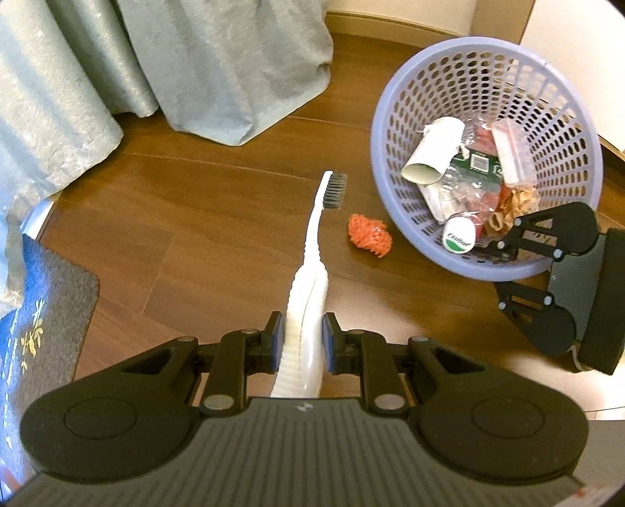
is the lilac plastic basket at (385, 113) nearer to camera compared to the skirting board at (395, 27)
(A) No
(B) Yes
B
Please give distance of the skirting board at (395, 27) from the paper tube at (434, 152).
(A) 147.9 cm
(B) 61.4 cm
(C) 95.2 cm
(D) 229.5 cm
B
Please report the distance between the lens and the paper tube at (434, 152).
(A) 27.3 cm
(B) 53.0 cm
A
